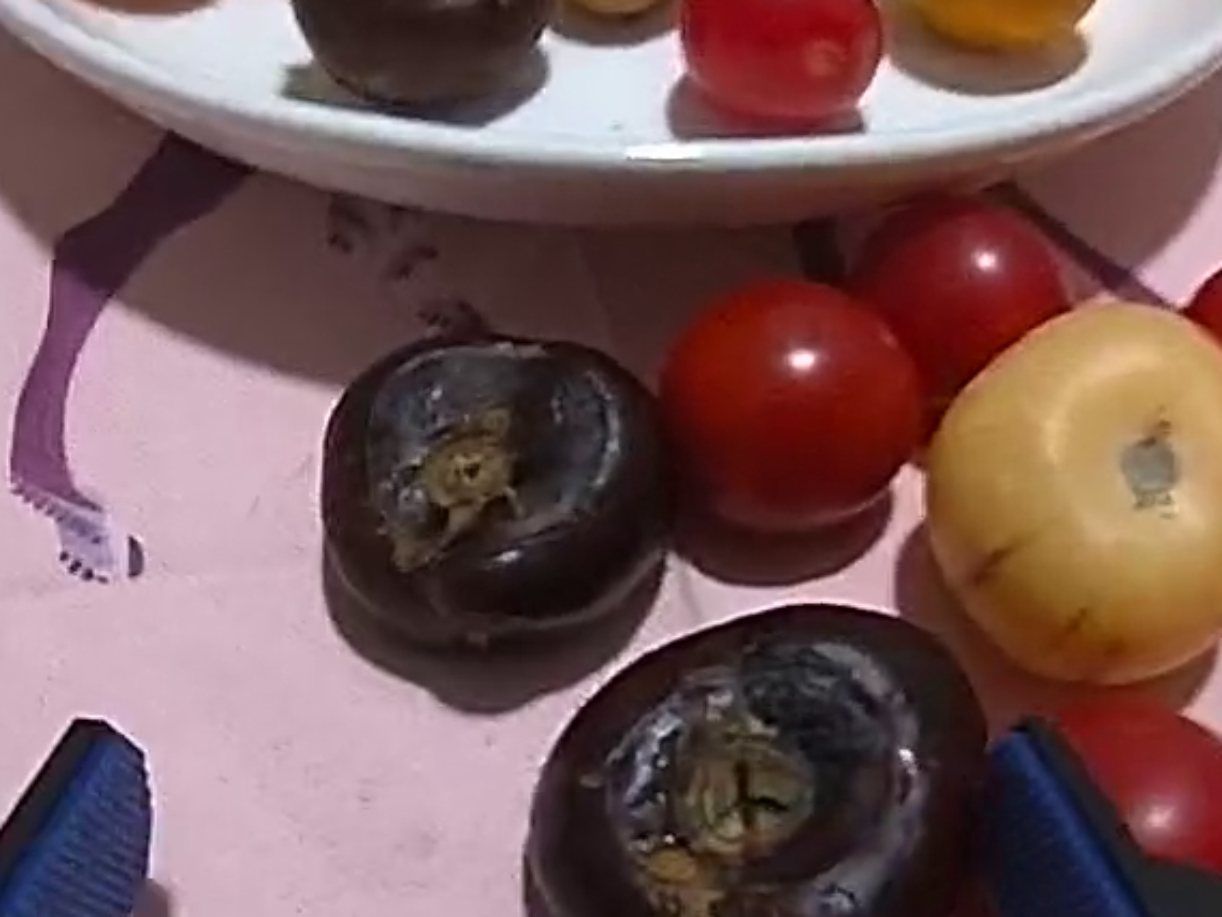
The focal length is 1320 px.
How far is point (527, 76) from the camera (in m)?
0.207
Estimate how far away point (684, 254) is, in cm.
19.2
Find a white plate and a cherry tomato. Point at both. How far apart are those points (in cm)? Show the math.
White plate: pixel (608, 155), depth ≈ 15.1 cm
Cherry tomato: pixel (789, 389), depth ≈ 14.8 cm
Offset across the image ≈ 3.4 cm
Depth offset = 15.1 - 14.8 = 0.3 cm
Straight-line distance = sqrt(offset across the image^2 + depth offset^2) = sqrt(3.4^2 + 0.3^2) = 3.4 cm
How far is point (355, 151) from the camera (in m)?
0.156
